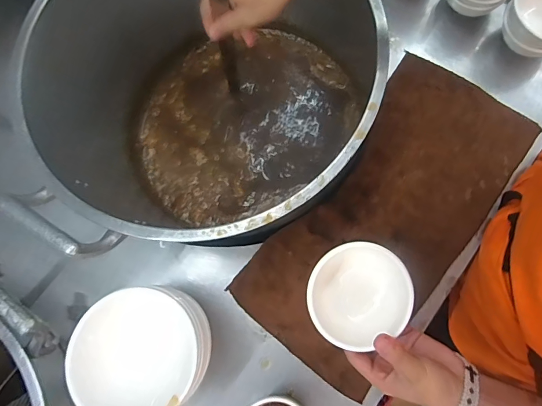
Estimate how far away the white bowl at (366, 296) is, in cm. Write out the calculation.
Opposite edges: (360, 241), (360, 352)
True size ~ 11.4 cm
Apparent size = 352 - 241 = 111 px
Focal length ~ 370 px
Depth = focal length * true size / apparent size = 370 * 11.4 / 111 = 38.0 cm
